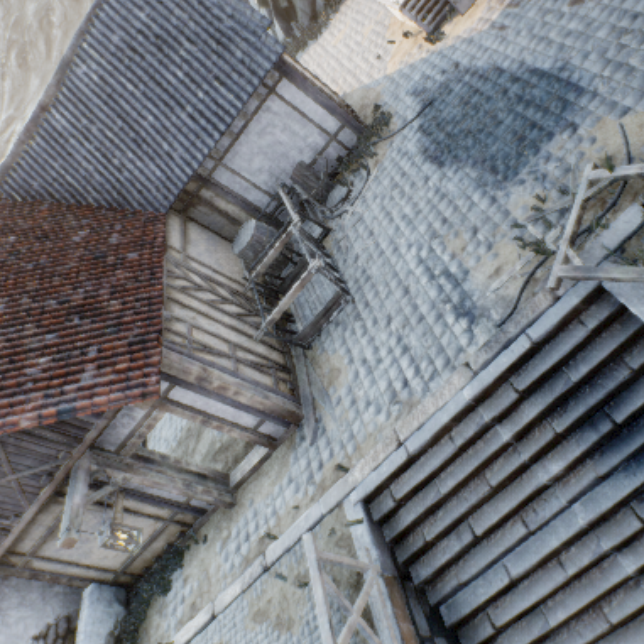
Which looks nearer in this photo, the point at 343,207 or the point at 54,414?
the point at 54,414

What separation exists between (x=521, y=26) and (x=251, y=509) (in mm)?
10007

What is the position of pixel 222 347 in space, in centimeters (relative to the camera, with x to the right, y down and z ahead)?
(-174, 40, 953)

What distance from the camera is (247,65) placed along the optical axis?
33.4 ft

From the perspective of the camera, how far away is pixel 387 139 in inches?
453

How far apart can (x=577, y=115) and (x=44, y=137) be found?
11.1 m

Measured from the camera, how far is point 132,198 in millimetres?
11597

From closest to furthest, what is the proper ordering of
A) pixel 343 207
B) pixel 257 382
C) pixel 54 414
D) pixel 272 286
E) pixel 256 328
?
1. pixel 54 414
2. pixel 257 382
3. pixel 256 328
4. pixel 343 207
5. pixel 272 286

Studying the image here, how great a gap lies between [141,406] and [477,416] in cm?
449

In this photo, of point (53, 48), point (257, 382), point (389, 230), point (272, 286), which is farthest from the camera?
point (53, 48)

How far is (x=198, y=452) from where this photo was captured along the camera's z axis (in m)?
12.3

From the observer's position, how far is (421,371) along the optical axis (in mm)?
8019

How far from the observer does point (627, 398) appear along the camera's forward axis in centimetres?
636

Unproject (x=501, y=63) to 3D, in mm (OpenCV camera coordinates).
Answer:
(3280, -4756, 9477)

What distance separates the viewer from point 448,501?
7.47m

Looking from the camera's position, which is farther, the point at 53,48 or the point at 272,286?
the point at 53,48

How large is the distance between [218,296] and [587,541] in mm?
7286

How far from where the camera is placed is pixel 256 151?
11.9m

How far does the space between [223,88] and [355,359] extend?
5.94 metres

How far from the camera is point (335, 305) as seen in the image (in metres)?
10.1

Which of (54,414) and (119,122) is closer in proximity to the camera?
(54,414)

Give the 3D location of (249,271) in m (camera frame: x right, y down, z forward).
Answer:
(-1.58, -1.14, 11.67)

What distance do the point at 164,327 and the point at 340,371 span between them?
3.05m
